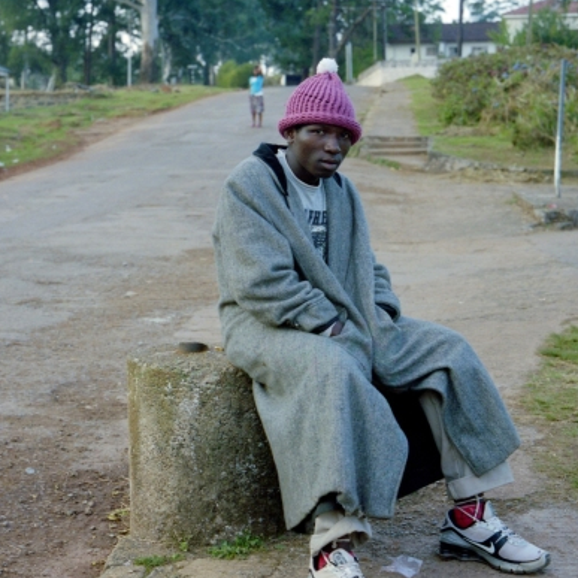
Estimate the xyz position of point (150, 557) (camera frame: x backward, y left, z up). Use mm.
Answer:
(-3396, 454, -878)

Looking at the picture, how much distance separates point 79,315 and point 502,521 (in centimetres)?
483

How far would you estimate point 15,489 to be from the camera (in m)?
4.46

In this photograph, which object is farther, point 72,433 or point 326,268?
point 72,433

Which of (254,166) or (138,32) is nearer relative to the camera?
(254,166)

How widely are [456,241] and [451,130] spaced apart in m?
9.21

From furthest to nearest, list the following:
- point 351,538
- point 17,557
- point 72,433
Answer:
1. point 72,433
2. point 17,557
3. point 351,538

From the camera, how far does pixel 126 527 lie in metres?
4.09

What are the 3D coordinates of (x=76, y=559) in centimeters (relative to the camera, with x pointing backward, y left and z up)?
(-385, 79, -100)

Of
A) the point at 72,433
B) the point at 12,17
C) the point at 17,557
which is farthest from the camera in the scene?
the point at 12,17

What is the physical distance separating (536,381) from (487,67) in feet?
58.1

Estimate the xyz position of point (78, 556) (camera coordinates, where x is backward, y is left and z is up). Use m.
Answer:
(-3.88, 0.79, -1.00)

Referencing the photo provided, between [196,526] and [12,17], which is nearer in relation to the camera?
[196,526]

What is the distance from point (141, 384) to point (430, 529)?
1.17m

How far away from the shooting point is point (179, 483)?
3.49 metres

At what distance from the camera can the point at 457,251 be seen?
10617 millimetres

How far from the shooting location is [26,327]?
288 inches

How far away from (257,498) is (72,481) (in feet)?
4.32

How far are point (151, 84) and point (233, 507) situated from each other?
1441 inches

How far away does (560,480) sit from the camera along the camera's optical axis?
13.6 feet

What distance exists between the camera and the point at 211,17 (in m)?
51.4

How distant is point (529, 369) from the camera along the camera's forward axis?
5757 millimetres

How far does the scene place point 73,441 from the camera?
5.03 m
